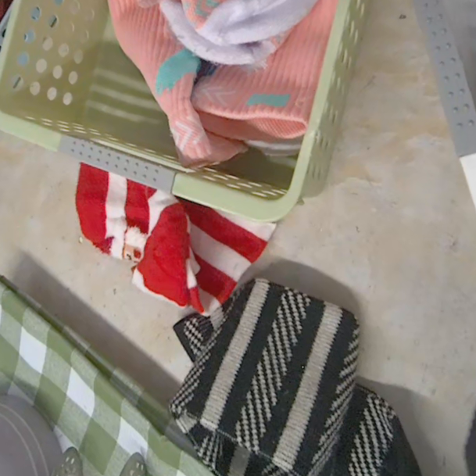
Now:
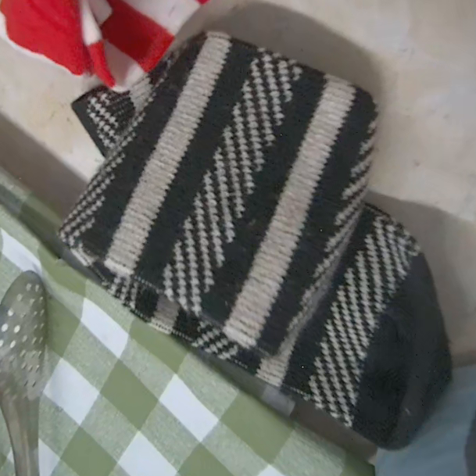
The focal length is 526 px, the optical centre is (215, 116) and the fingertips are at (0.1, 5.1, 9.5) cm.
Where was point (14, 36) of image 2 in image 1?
[147, 284]
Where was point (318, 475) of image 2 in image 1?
out of view
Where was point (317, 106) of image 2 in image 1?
[321, 321]
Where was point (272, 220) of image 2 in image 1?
[298, 390]
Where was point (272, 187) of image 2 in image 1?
[297, 370]
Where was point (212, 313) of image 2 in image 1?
[265, 450]
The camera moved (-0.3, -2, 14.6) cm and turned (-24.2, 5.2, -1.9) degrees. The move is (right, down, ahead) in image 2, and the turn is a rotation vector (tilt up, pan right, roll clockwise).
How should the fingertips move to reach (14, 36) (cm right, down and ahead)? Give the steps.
Same point in image 1: (147, 284)
Lens distortion: small
Corrected for the turn = (147, 284) rotated by (24.2, -5.2, 1.9) degrees = (99, 54)
Shift in x = 99 − 14 = 85 px
Pixels from centre = 99 − 215 = -116 px
Depth = (focal length × move right − pixels from centre × move ahead) ÷ shift = (526 × (-0.3) − (-116) × 14.6) ÷ 85 = (-157.8 − (-1693.6)) ÷ 85 = 1535.8 ÷ 85 = 18.1 cm
Right of the camera = (x − centre x) × depth ÷ focal length = (14 − 215) × 18.1 ÷ 526 = -6.9 cm
Down from the camera = (y − centre y) × depth ÷ focal length = (36 − 116) × 18.1 ÷ 526 = -2.8 cm
Offset = (right, down, depth) − fingertips = (-6.9, -2.8, 18.1) − (0.1, 5.1, 9.5) = (-7.0, -7.9, 8.6) cm
If I closed now, would that point be between the fingertips? no
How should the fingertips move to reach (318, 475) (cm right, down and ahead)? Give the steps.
Same point in image 1: out of view, so can't triangulate
Depth by eye ≈ 19.9 cm
Right of the camera ≈ 3.9 cm
Down from the camera ≈ 12.6 cm
Offset = (right, down, depth) − fingertips = (3.9, 12.6, 19.9) − (0.1, 5.1, 9.5) = (3.8, 7.5, 10.4) cm
If I closed now, would that point be between the fingertips? no
